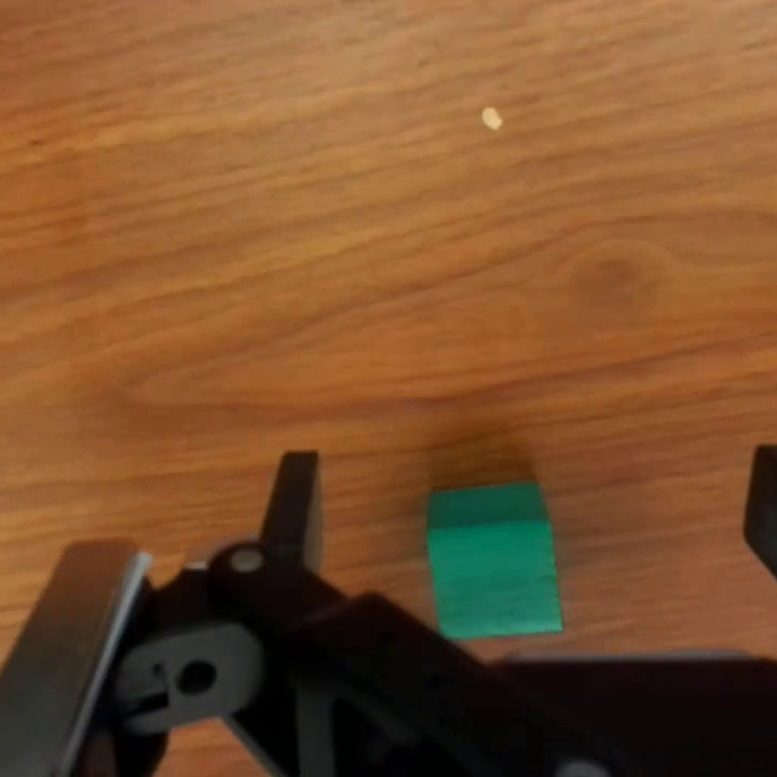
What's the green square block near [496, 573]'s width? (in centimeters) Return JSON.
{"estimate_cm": 3.0}
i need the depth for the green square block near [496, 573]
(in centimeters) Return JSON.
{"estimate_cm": 19.1}
